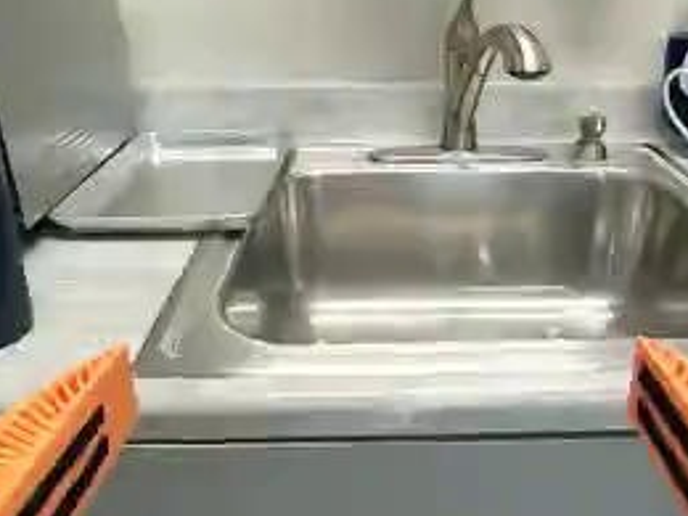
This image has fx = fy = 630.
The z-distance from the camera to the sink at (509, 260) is 914 mm.
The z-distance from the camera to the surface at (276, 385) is 494 mm.
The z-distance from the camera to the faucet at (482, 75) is 816 mm.
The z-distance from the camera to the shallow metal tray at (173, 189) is 817 mm.
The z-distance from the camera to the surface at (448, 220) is 900 mm.
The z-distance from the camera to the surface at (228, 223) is 720 mm.
